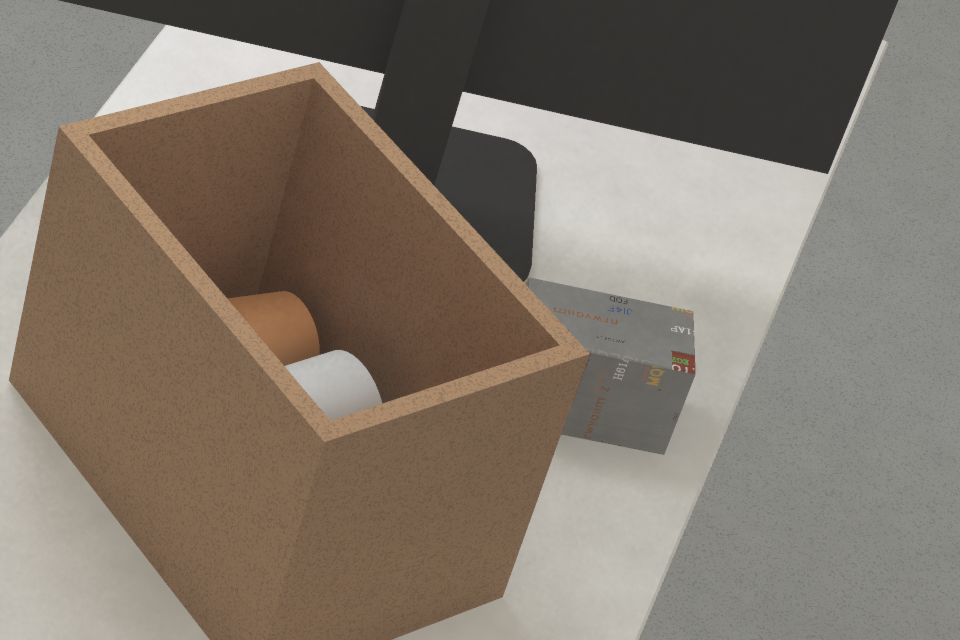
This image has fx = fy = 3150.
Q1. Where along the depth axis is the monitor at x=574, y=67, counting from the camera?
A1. 7.4ft

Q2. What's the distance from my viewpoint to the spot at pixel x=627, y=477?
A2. 7.1ft

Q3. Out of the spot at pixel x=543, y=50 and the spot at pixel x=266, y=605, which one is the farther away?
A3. the spot at pixel x=543, y=50

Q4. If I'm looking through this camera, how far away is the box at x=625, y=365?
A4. 7.1ft

